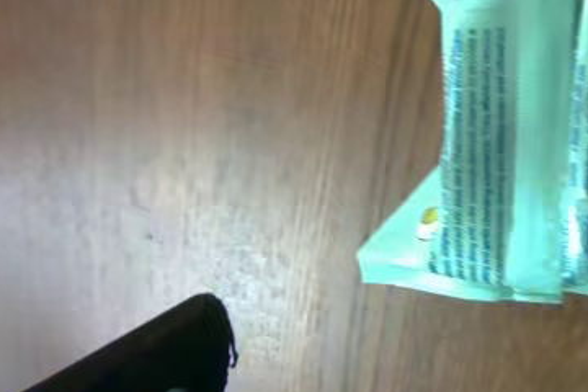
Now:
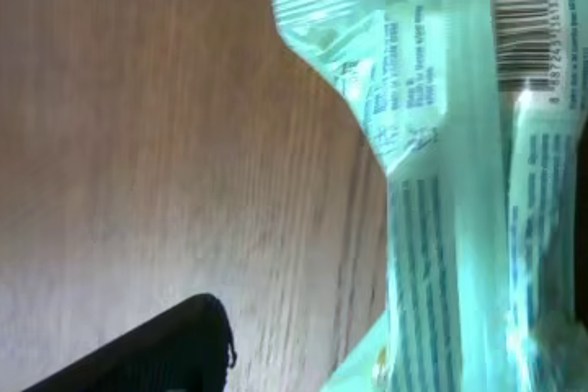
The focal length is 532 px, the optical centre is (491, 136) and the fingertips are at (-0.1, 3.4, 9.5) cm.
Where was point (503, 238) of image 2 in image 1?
[566, 97]
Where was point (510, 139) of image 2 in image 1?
out of view
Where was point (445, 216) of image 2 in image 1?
[508, 70]
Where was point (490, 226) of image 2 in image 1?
[554, 83]
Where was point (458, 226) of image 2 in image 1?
[520, 81]
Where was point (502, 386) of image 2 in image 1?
[552, 245]
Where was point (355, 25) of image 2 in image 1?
out of view
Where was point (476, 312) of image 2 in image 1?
[531, 171]
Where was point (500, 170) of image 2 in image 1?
[569, 26]
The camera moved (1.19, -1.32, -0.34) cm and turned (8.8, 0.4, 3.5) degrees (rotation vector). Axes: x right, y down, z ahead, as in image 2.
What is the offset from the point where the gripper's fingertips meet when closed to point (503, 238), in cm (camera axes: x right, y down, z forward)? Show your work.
Same point in image 1: (566, 97)
Lens distortion: small
Corrected for the turn = (566, 97) rotated by (-8.8, -0.4, -3.5) degrees = (562, 174)
Disparity in y = 174 - 238 = -64 px
Pixels from centre = 174 - 136 = 38 px
Depth = (focal length × move down - pixels from centre × move ahead) / disparity = (532 × (-1.32) - 38 × (-0.34)) / (-64) = (-702.24 - (-12.92)) / (-64) = -689.32 / (-64) = 10.8 cm
Right of the camera = (x - centre x) × depth / focal length = (503 - 491) × 10.8 / 532 = 0.2 cm
Down from the camera = (y - centre y) × depth / focal length = (238 - 136) × 10.8 / 532 = 2.1 cm
From the fingertips = (right, down, depth) - fingertips = (0.2, 2.1, 10.8) - (-0.1, 3.4, 9.5) = (0.3, -1.3, 1.3) cm
Between the fingers? no
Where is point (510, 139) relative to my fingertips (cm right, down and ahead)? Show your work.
Same point in image 1: out of view, so can't triangulate
Depth by eye ≈ 10.5 cm
Right of the camera = (x - centre x) × depth / focal length = (510 - 491) × 10.5 / 532 = 0.4 cm
Down from the camera = (y - centre y) × depth / focal length = (139 - 136) × 10.5 / 532 = 0.1 cm
From the fingertips = (right, down, depth) - fingertips = (0.4, 0.1, 10.5) - (-0.1, 3.4, 9.5) = (0.5, -3.3, 1.0) cm
Between the fingers? no
